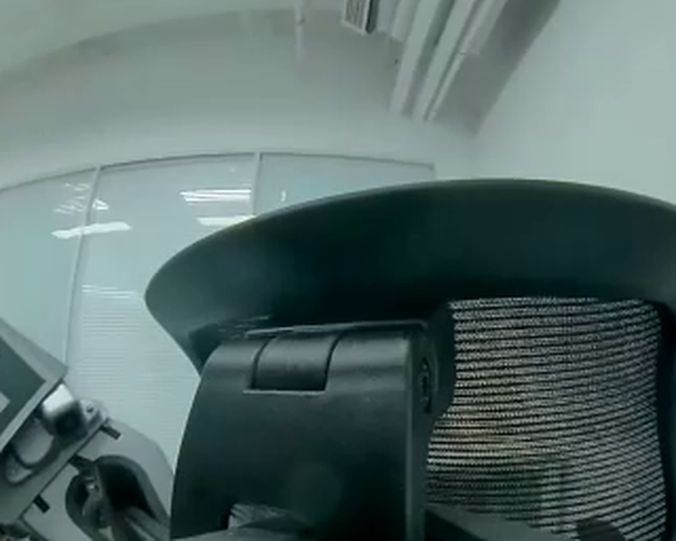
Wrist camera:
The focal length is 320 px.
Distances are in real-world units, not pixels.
the spot at pixel (127, 360) distance from the spot at pixel (178, 419): 0.44 metres
the spot at pixel (127, 360) depth: 1.63 metres
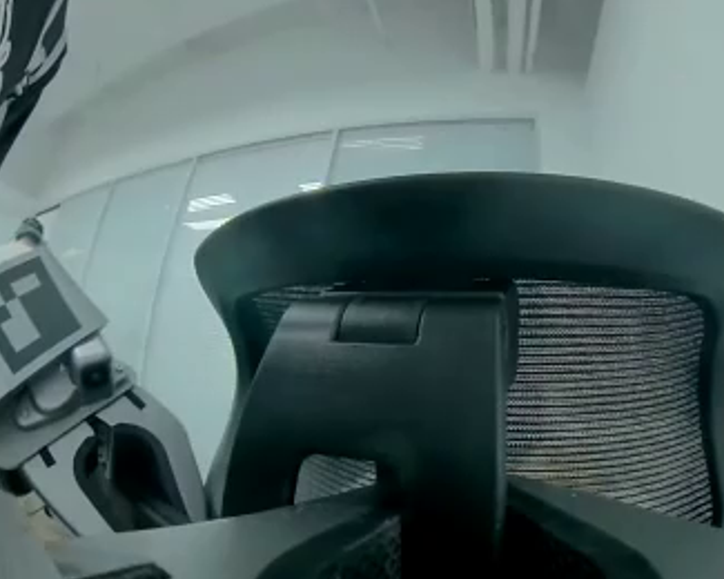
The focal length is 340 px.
the spot at pixel (511, 161) distance from the spot at pixel (442, 163): 0.34 metres
the spot at pixel (243, 83) depth: 2.36 metres
